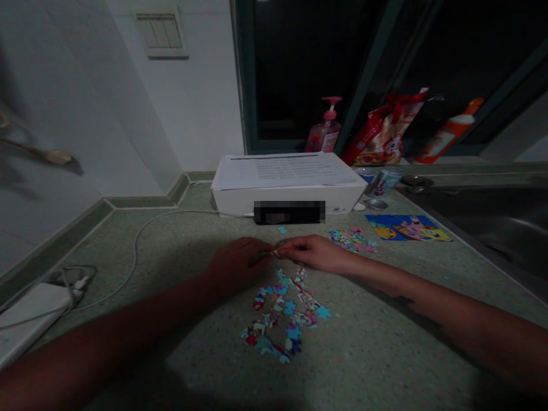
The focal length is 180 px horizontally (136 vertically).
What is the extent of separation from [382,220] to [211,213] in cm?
44.8

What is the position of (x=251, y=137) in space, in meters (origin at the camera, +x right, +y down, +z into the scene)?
(-0.084, -0.324, 0.630)

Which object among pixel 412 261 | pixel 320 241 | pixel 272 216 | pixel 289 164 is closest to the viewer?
pixel 320 241

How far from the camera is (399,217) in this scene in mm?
489

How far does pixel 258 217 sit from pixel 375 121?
51.4 cm

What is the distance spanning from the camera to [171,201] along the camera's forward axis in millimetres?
476

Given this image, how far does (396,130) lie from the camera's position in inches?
20.80

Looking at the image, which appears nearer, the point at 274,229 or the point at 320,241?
the point at 320,241

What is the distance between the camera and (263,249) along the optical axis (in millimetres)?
311

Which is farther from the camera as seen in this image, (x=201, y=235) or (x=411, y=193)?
(x=411, y=193)

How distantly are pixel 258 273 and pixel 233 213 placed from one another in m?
0.190

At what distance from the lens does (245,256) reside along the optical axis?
0.291 meters

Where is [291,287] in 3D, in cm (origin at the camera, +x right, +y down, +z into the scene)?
(3.0, 19.0, 31.7)

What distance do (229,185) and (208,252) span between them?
195 mm

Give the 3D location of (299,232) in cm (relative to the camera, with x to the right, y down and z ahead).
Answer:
(6.0, 8.6, 43.1)

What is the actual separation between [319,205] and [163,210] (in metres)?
0.432

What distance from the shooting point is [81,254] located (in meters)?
0.348

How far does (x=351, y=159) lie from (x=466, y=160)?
0.461 meters

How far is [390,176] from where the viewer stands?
50.4cm

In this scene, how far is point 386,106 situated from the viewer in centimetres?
52.8

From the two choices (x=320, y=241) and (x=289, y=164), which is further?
(x=289, y=164)

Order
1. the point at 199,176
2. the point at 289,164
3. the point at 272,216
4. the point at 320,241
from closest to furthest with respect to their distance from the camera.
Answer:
the point at 320,241 → the point at 289,164 → the point at 272,216 → the point at 199,176

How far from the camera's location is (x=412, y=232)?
1.465ft
